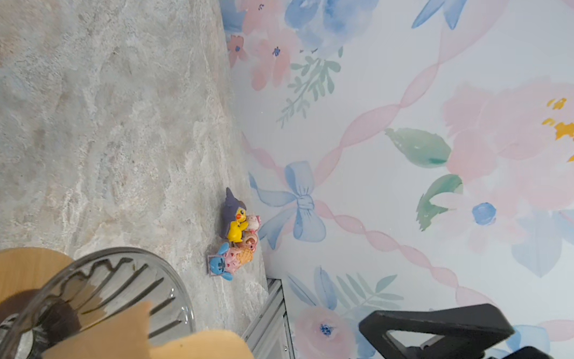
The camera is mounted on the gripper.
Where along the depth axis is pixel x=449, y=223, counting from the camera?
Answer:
Roughly 24.2 inches from the viewpoint.
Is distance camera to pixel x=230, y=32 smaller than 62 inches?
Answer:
yes
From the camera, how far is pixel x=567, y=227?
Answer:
Approximately 22.6 inches.
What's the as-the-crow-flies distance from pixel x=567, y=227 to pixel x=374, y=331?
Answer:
Somewhere around 18.6 inches.
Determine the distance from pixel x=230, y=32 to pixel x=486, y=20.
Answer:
Approximately 13.9 inches.
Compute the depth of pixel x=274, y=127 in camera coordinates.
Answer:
Roughly 26.3 inches from the viewpoint.
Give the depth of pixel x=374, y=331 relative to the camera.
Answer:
Estimated at 8.3 inches.
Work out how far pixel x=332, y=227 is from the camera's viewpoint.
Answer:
26.7 inches from the camera.
